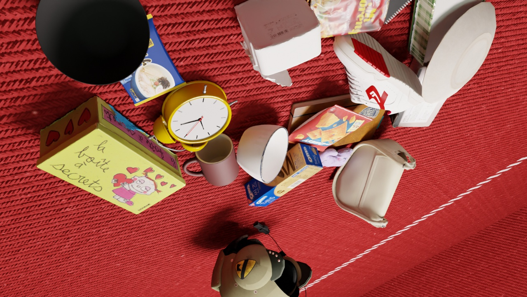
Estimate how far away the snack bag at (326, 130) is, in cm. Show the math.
Opposite edges: (288, 141), (375, 122)
Actual size ~ 18.4 cm
Apparent size = sqrt((375 - 288)**2 + (141 - 122)**2) = 89 px
Focal length ~ 380 px
Depth = focal length * actual size / apparent size = 380 * 18.4 / 89 = 78.6 cm
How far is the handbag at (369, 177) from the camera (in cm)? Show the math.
Opposite edges: (390, 139), (353, 214)
Actual size ~ 21.1 cm
Apparent size = sqrt((390 - 353)**2 + (214 - 139)**2) = 84 px
Depth = focal length * actual size / apparent size = 380 * 21.1 / 84 = 95.5 cm
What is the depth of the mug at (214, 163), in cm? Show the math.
Opposite edges: (186, 173), (230, 138)
Actual size ~ 11.0 cm
Apparent size = sqrt((230 - 186)**2 + (173 - 138)**2) = 56 px
Depth = focal length * actual size / apparent size = 380 * 11.0 / 56 = 74.6 cm
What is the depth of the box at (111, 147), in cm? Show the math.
Opposite edges: (54, 121), (160, 201)
Actual size ~ 22.4 cm
Apparent size = sqrt((160 - 54)**2 + (201 - 121)**2) = 133 px
Depth = focal length * actual size / apparent size = 380 * 22.4 / 133 = 64.0 cm
